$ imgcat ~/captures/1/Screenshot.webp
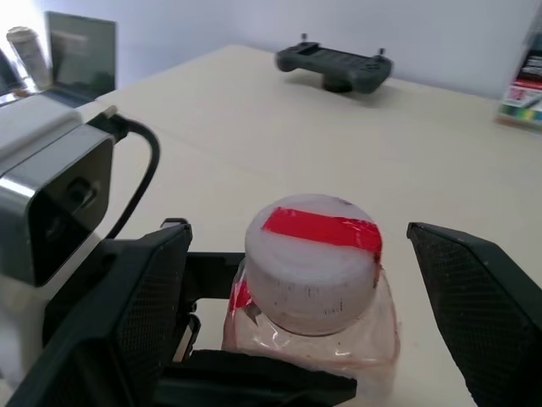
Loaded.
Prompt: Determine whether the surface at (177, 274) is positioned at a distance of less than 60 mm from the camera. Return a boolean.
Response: false

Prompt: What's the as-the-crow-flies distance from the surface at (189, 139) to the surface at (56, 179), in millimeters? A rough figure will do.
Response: 421

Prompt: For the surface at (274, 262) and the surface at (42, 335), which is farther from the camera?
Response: surface at (42, 335)

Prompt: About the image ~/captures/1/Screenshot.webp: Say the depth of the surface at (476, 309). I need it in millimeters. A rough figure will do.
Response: 71

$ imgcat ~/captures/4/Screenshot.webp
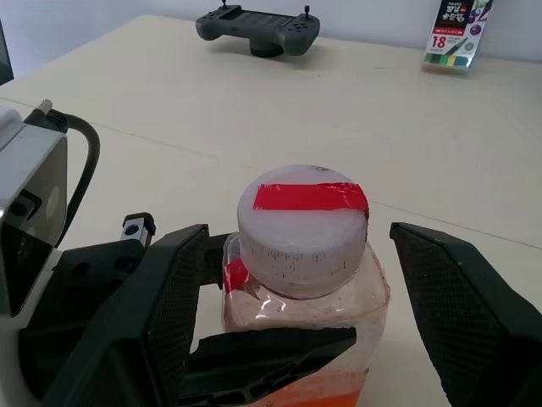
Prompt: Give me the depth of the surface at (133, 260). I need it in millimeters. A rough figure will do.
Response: 119

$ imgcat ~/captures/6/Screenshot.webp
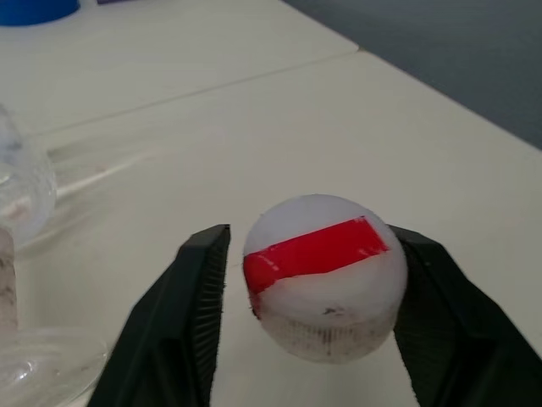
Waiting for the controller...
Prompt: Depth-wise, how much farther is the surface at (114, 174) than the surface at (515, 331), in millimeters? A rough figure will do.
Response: 174

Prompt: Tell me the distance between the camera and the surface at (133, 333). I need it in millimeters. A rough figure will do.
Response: 61

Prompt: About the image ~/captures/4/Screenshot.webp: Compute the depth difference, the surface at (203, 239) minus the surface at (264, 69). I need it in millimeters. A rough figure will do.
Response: -452

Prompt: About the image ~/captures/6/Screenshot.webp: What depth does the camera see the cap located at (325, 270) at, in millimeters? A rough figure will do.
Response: 68

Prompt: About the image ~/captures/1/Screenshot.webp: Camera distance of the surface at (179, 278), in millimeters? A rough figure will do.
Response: 90

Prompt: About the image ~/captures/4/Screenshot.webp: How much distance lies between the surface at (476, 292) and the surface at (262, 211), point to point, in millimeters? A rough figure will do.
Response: 55

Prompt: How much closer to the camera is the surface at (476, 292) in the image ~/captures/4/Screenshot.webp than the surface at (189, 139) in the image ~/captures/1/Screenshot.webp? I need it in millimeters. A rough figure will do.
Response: 433

